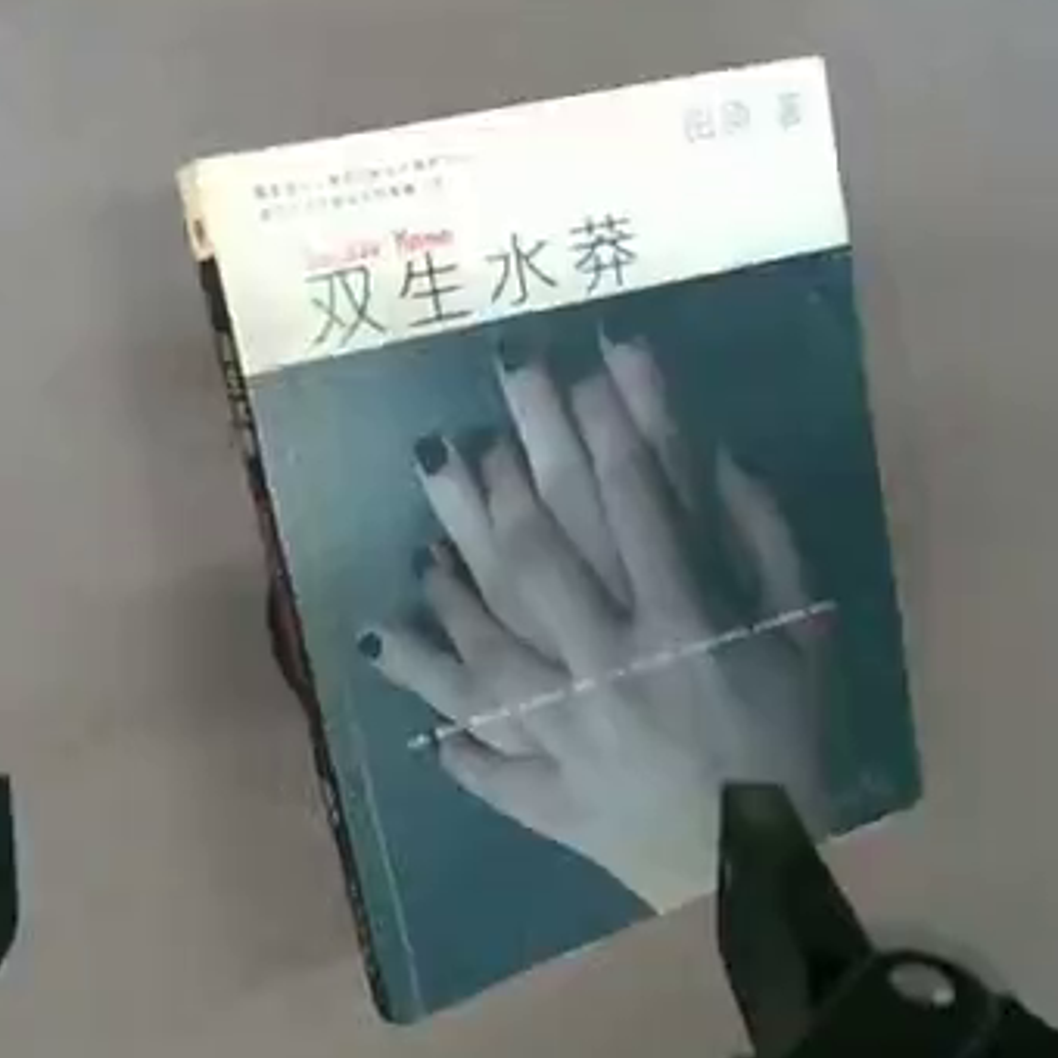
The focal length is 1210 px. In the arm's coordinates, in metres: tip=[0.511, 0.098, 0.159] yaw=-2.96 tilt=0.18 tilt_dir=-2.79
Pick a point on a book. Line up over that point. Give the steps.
Book: pixel (555, 521)
Where the gripper would land: (316, 575)
Offset right in the picture ≈ 0.061 m
Offset up in the picture ≈ 0.008 m
Picture right, in the arm's axes = (cos(yaw), sin(yaw)) = (cos(-2.96), sin(-2.96)) = (-0.984, -0.181)
Picture up, in the arm's axes = (-sin(yaw), cos(yaw)) = (0.181, -0.984)
Move = offset right * picture right + offset up * picture up = 0.061 * (-0.984, -0.181) + 0.008 * (0.181, -0.984) = (-0.059, -0.019) m
Target = tip + move = (0.511, 0.098) + (-0.059, -0.019) = (0.452, 0.079) m
Distance to move = sqrt((-0.059)^2 + (-0.019)^2) = 0.062 m
Lined up already (within 0.02 m)? 0.062 >= 0.02, so no
